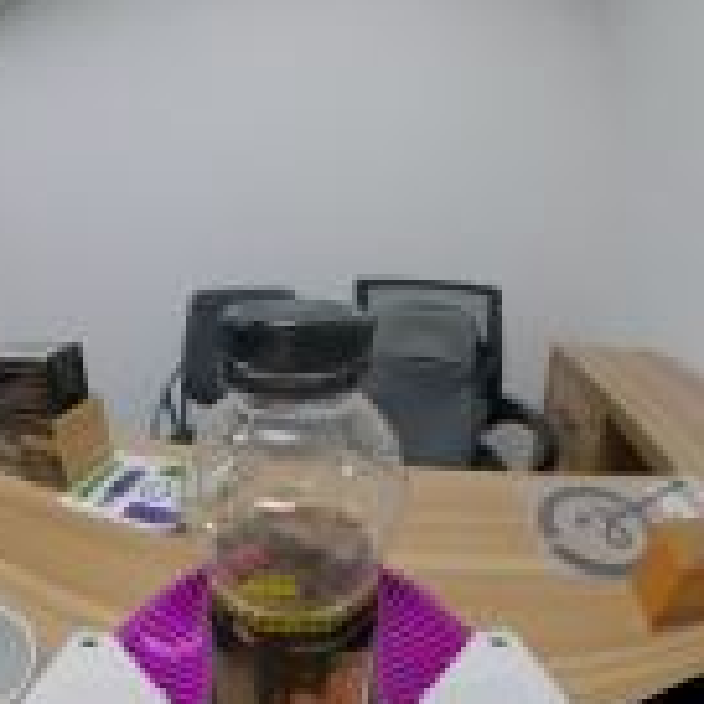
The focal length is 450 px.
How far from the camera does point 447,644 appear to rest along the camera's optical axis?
0.293 feet

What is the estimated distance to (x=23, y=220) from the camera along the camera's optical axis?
5.390 feet

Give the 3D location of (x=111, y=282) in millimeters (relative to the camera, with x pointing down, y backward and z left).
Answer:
(-312, -1676, 985)

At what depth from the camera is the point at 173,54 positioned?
1.415m

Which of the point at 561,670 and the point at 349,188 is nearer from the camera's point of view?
the point at 561,670

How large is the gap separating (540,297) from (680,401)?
29.85 inches

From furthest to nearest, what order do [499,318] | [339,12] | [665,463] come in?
1. [339,12]
2. [499,318]
3. [665,463]

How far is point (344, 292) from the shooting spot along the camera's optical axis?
159.9 centimetres

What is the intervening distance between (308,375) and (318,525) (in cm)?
3.1

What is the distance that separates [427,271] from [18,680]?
1541mm

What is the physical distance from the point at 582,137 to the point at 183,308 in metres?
1.668

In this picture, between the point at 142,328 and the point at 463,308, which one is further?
the point at 142,328

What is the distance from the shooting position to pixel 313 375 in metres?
0.090

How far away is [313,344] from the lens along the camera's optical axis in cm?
8.9

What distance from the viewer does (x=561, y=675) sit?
0.245 meters

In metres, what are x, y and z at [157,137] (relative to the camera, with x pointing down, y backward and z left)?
(-0.865, -1.511, 0.725)

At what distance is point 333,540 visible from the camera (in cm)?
9.0

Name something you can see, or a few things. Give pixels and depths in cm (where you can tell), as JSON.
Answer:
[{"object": "wooden table", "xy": [494, 530], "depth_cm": 43.1}, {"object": "clear plastic bottle", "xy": [292, 520]}, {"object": "orange packet", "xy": [696, 566]}]
